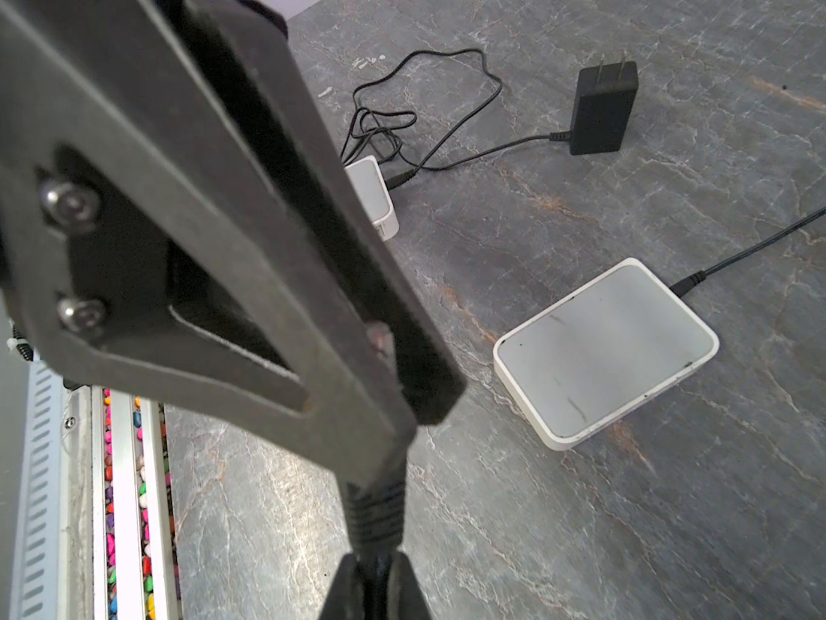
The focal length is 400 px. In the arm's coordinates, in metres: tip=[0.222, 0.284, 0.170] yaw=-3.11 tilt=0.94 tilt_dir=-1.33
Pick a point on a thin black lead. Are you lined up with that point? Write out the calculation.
Thin black lead: at (777, 238)
Where the gripper would land if lowered straight down: (367, 576)
Error right in the picture ≈ 0.215 m
Error up in the picture ≈ 0.163 m
Picture right, in the arm's axes = (cos(yaw), sin(yaw)) = (cos(-3.11), sin(-3.11)) = (-1.000, -0.032)
Picture up, in the arm's axes = (-sin(yaw), cos(yaw)) = (0.032, -1.000)
Move = error right × picture right + error up × picture up = 0.215 × (-1.000, -0.032) + 0.163 × (0.032, -1.000) = (-0.210, -0.170) m
Goal = tip + move = (0.222, 0.284) + (-0.210, -0.170) = (0.012, 0.114) m
Distance to move = √((-0.210)² + (-0.170)²) = 0.270 m
Lined up (within 0.02 m)? 0.270 ≥ 0.02, so no
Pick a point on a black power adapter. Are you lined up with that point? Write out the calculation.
Black power adapter: at (603, 105)
Where the gripper would land if lowered straight down: (367, 576)
Error right in the picture ≈ 0.135 m
Error up in the picture ≈ 0.263 m
Picture right, in the arm's axes = (cos(yaw), sin(yaw)) = (cos(-3.11), sin(-3.11)) = (-1.000, -0.032)
Picture up, in the arm's axes = (-sin(yaw), cos(yaw)) = (0.032, -1.000)
Move = error right × picture right + error up × picture up = 0.135 × (-1.000, -0.032) + 0.263 × (0.032, -1.000) = (-0.127, -0.267) m
Goal = tip + move = (0.222, 0.284) + (-0.127, -0.267) = (0.095, 0.017) m
Distance to move = √((-0.127)² + (-0.267)²) = 0.296 m
Lined up (within 0.02 m)? 0.296 ≥ 0.02, so no
